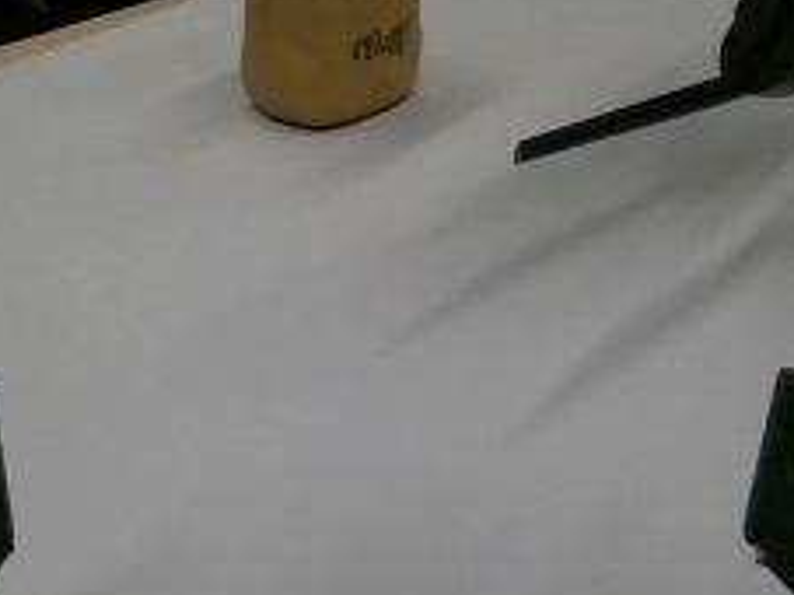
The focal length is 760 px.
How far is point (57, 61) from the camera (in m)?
0.422
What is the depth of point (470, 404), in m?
0.207
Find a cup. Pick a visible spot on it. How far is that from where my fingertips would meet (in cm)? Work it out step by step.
Where the fingertips would meet: pixel (390, 446), depth ~ 11.4 cm
Cup: pixel (330, 47), depth ~ 31.5 cm
Forward = object depth - fingertip depth = 31.5 - 11.4 = 20.1 cm
Right of the fingertips ~ -0.8 cm
Down from the fingertips ~ -15.3 cm
Straight-line distance = sqrt(forward**2 + right**2 + down**2) = sqrt(20.1**2 + (-0.8)**2 + (-15.3)**2) = 25.3 cm
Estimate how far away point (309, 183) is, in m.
0.304
